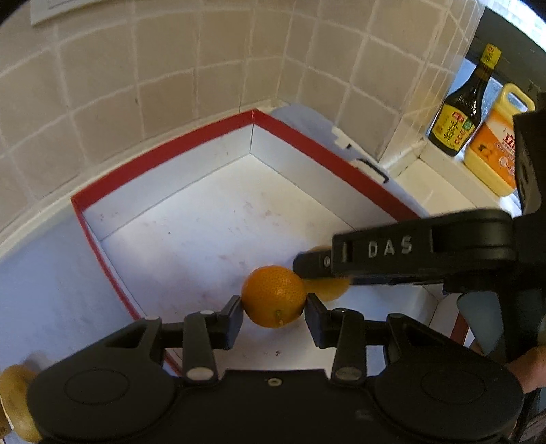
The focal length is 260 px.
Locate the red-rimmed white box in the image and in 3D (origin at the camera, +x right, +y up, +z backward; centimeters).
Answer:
(164,155), at (-10.3, 7.8, -21.9)

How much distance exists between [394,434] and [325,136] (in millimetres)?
323

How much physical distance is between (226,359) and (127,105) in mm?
260

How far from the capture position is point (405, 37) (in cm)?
18.3

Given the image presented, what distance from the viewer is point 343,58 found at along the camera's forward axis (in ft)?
0.831

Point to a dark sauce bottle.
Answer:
[459,106]

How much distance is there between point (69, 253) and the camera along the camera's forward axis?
193mm

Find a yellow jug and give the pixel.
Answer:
[495,143]

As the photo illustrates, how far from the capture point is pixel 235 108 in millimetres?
329

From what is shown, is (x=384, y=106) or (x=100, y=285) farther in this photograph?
(x=384, y=106)

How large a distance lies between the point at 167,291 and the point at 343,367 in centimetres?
17.7

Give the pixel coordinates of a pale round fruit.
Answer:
(15, 406)

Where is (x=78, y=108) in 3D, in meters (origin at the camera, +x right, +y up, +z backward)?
(-0.185, 0.123, -0.165)

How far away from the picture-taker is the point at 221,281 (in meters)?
0.216

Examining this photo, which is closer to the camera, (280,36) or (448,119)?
(280,36)

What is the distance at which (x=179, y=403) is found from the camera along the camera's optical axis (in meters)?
0.048

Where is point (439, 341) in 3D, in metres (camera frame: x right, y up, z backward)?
(0.058, -0.036, -0.069)

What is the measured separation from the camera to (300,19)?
0.251m

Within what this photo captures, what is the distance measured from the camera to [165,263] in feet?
0.710

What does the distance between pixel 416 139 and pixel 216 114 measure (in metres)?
0.361
